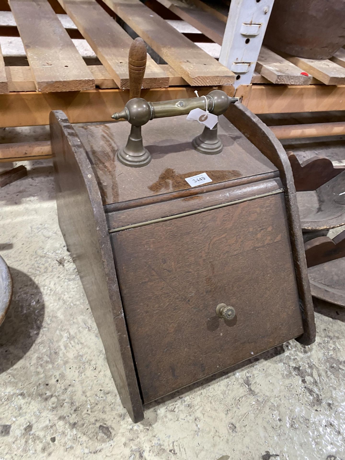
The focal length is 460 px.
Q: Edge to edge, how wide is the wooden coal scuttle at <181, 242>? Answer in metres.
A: roughly 0.34 metres
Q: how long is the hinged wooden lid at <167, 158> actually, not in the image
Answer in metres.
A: close to 0.29 metres
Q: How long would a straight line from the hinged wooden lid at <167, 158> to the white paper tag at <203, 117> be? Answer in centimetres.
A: Around 9 centimetres, point to point.
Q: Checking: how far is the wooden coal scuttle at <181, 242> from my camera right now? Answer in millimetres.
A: The depth is 670 millimetres.
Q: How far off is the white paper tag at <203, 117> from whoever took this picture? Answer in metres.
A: Depth: 0.70 metres.
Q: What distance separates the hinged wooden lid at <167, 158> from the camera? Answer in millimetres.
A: The camera is 735 millimetres from the hinged wooden lid at <167, 158>.
